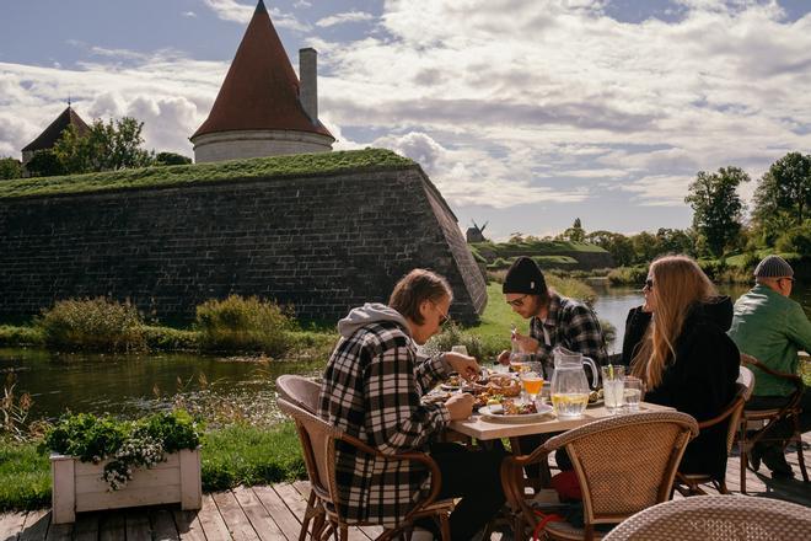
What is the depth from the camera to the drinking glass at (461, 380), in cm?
417.4
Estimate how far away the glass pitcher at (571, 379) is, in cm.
323.6
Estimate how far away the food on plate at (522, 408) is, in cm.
343.8
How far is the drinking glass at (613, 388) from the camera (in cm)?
340.4
